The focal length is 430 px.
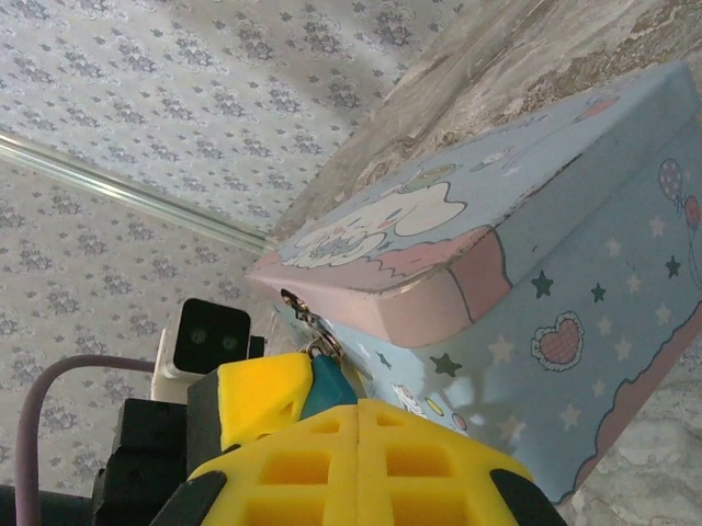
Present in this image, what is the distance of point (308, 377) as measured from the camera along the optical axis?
15.6cm

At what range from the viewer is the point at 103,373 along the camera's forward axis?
707 mm

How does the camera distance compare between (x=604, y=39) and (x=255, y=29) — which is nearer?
(x=604, y=39)

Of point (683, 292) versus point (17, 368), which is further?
point (17, 368)

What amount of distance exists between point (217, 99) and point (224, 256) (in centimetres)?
36.3

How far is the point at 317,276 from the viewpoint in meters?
0.14

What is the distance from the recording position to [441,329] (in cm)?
9.0

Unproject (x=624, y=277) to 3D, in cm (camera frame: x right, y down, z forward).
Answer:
(6.8, 0.4, 10.6)

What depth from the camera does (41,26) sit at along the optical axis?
1.818ft

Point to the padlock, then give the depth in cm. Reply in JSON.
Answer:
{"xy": [330, 384], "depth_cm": 15.2}

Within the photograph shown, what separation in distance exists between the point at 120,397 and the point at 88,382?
0.05 m

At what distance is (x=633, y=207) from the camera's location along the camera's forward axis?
0.10m

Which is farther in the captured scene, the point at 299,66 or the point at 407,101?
the point at 299,66

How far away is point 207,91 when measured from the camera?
24.06 inches

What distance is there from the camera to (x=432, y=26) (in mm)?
485

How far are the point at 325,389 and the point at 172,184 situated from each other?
770 millimetres

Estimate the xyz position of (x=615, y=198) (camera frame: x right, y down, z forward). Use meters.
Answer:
(0.063, -0.015, 0.102)
